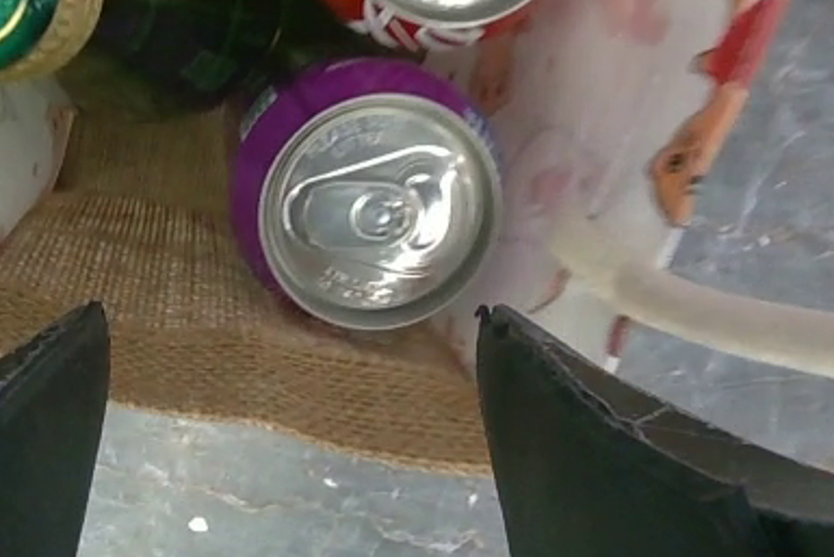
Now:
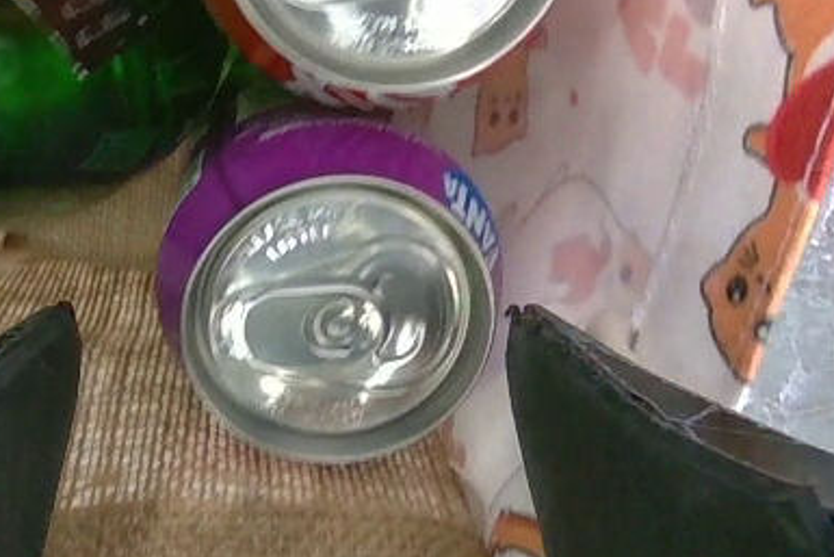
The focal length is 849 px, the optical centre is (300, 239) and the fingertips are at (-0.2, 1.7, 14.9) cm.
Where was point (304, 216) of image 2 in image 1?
[363, 125]
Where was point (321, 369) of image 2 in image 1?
[363, 251]
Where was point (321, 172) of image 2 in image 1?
[378, 90]
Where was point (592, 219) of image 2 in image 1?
[560, 154]
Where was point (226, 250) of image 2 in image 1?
[300, 147]
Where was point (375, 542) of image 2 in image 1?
[407, 386]
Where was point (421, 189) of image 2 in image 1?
[453, 111]
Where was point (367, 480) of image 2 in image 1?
[391, 346]
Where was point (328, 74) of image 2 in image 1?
[394, 9]
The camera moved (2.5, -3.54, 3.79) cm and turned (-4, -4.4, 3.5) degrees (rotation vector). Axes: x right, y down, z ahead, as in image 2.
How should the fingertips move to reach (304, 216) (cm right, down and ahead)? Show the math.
Same point in image 1: (363, 125)
Lens distortion: small
Without the rotation = (363, 125) rotated by (4, 4.4, -3.5) degrees = (421, 57)
Disparity in y = 57 − 216 = -159 px
Pixels from centre = 57 − 239 = -182 px
Depth = (focal length × move down − pixels from centre × move ahead) ÷ disparity = (849 × (-3.54) − (-182) × 3.79) ÷ (-159) = (-3005.46 − (-689.78)) ÷ (-159) = -2315.68 ÷ (-159) = 14.6 cm
Right of the camera = (x − centre x) × depth ÷ focal length = (304 − 300) × 14.6 ÷ 849 = 0.1 cm
Down from the camera = (y − centre y) × depth ÷ focal length = (216 − 239) × 14.6 ÷ 849 = -0.4 cm
From the fingertips = (right, down, depth) − fingertips = (0.1, -0.4, 14.6) − (-0.2, 1.7, 14.9) = (0.3, -2.1, -0.3) cm
Is that point where the fingertips would close? maybe
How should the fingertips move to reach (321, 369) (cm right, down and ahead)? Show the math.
Same point in image 1: (363, 251)
Lens distortion: small
Without the rotation = (363, 251) rotated by (4, 4.4, -3.5) degrees = (428, 186)
Disparity in y = 186 − 369 = -183 px
Pixels from centre = 186 − 239 = -53 px
Depth = (focal length × move down − pixels from centre × move ahead) ÷ disparity = (849 × (-3.54) − (-53) × 3.79) ÷ (-183) = (-3005.46 − (-200.87)) ÷ (-183) = -2804.59 ÷ (-183) = 15.3 cm
Right of the camera = (x − centre x) × depth ÷ focal length = (321 − 300) × 15.3 ÷ 849 = 0.4 cm
Down from the camera = (y − centre y) × depth ÷ focal length = (369 − 239) × 15.3 ÷ 849 = 2.3 cm
From the fingertips = (right, down, depth) − fingertips = (0.4, 2.3, 15.3) − (-0.2, 1.7, 14.9) = (0.6, 0.6, 0.4) cm
Is that point where the fingertips would close? yes
